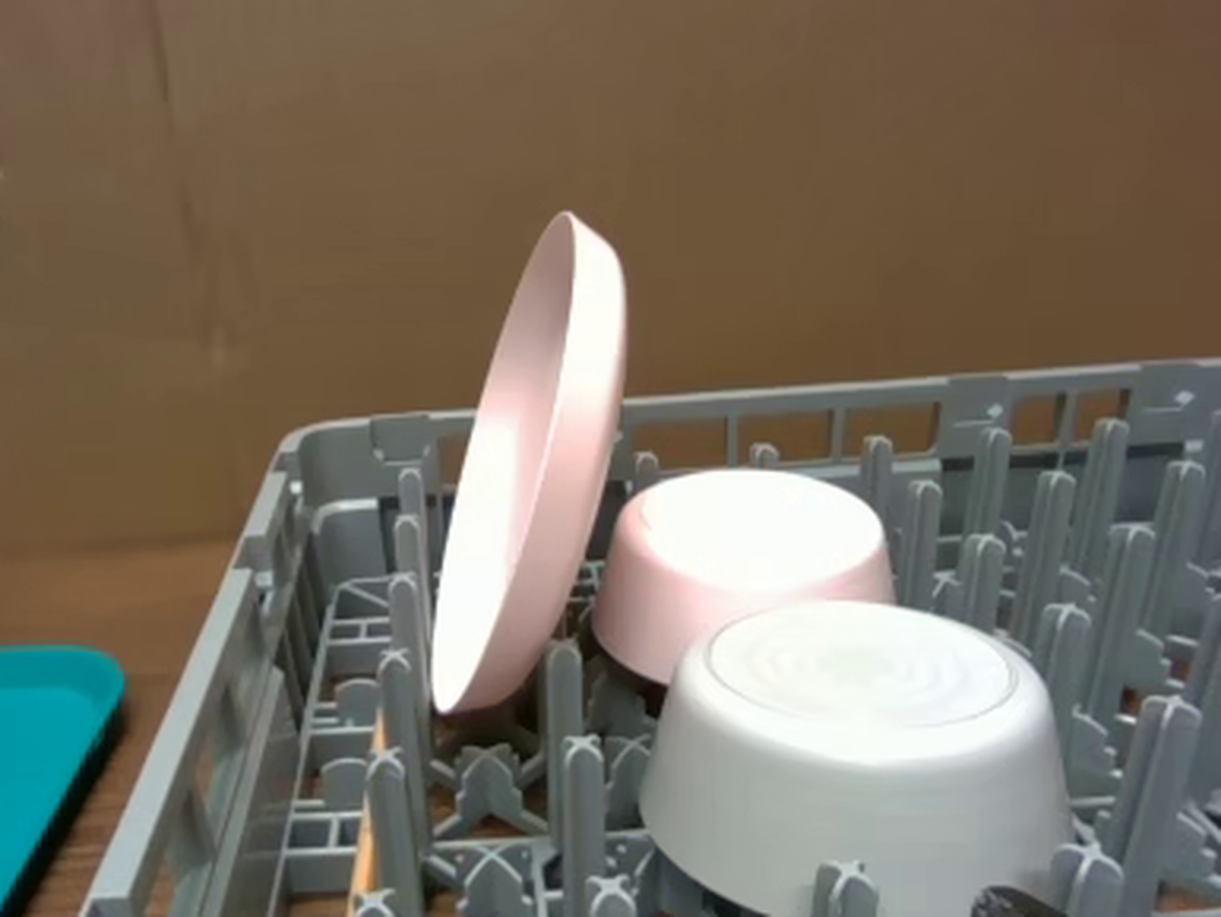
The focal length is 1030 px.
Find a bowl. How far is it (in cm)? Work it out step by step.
Position in the image: (855, 741)
Opposite edges: (659, 737), (1062, 799)
Size in the image = √((1062 - 659)² + (799 - 737)²) = 408 px
True size ≈ 10.2 cm
Distance = focal length × true size / size in the image = 1030 × 10.2 / 408 = 25.8 cm
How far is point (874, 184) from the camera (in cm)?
54.3
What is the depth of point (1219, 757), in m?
0.35
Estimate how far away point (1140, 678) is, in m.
0.41
